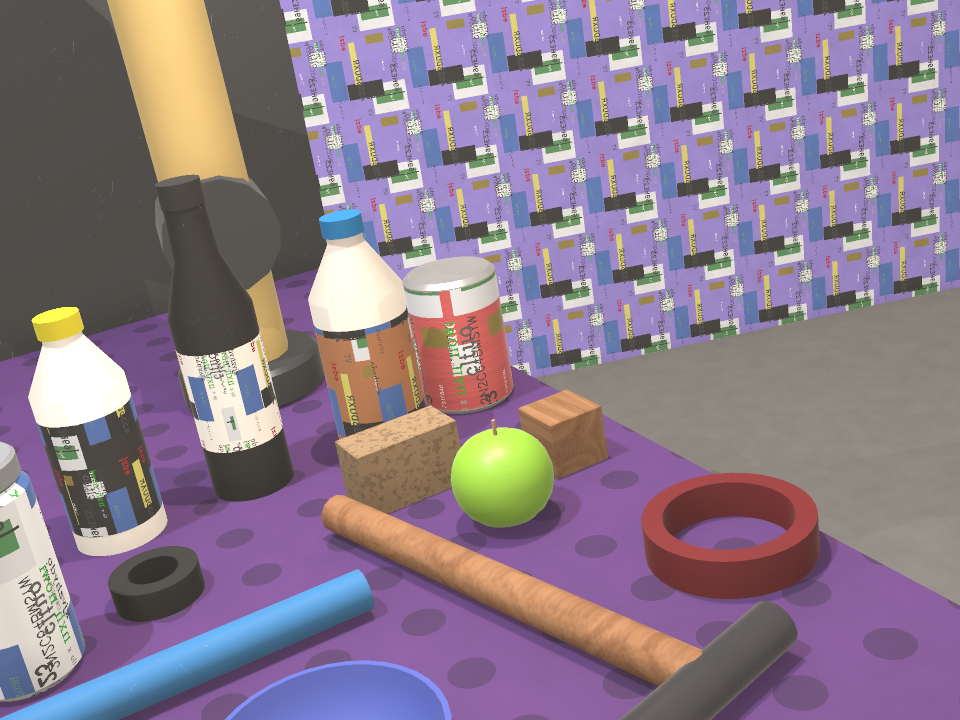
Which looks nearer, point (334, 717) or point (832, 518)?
point (334, 717)

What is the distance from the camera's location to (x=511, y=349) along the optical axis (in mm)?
3348

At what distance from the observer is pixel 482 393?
906 millimetres

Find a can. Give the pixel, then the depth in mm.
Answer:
(458, 334), 885 mm

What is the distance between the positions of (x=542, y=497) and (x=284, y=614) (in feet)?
0.579

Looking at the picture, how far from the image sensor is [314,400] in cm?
98.9

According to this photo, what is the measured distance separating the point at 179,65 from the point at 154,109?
0.041 metres

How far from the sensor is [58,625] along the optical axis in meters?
0.647

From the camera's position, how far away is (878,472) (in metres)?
2.583

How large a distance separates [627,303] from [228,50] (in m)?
2.229

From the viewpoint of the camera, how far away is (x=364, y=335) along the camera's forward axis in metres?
0.807

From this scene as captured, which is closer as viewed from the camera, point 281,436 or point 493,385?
point 281,436

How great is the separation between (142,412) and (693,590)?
57.7cm

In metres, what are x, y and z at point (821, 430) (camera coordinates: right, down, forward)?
(0.835, 0.172, 2.810)

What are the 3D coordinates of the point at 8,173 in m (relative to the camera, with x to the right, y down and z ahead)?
(-0.485, -0.192, 1.182)

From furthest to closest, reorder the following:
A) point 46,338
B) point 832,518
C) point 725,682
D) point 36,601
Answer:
point 832,518 > point 46,338 > point 36,601 > point 725,682

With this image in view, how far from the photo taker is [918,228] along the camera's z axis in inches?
135.51

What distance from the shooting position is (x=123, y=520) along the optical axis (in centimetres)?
78.2
